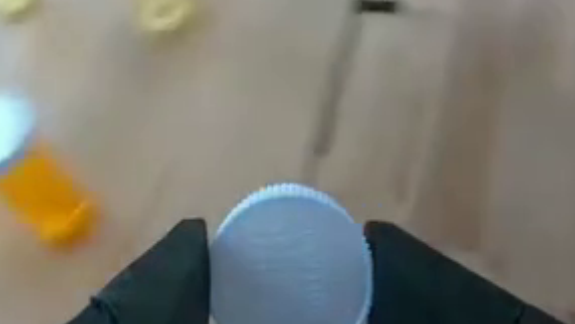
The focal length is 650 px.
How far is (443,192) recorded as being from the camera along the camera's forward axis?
0.375 metres

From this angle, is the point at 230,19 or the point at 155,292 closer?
the point at 155,292

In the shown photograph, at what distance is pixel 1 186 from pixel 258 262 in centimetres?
11.6

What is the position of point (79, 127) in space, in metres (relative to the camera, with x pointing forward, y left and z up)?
(0.247, 0.081, 0.013)

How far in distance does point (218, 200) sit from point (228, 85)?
0.159 feet

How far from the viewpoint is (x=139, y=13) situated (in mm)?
265

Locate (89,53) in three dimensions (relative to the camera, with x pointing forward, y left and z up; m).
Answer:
(0.265, 0.083, 0.045)

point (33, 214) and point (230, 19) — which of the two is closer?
point (33, 214)

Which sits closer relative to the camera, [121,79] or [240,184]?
[240,184]

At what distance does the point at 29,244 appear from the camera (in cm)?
22.5

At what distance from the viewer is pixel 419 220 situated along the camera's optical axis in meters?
0.369

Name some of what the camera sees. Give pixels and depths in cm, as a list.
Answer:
- shelf (254, 75): 24.9 cm
- white-capped bottle (288, 278): 9.7 cm

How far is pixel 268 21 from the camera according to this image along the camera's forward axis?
262mm

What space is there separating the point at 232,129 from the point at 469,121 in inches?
7.94

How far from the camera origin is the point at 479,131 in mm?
391

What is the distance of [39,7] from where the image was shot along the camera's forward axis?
0.282 m

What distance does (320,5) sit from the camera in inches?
10.34
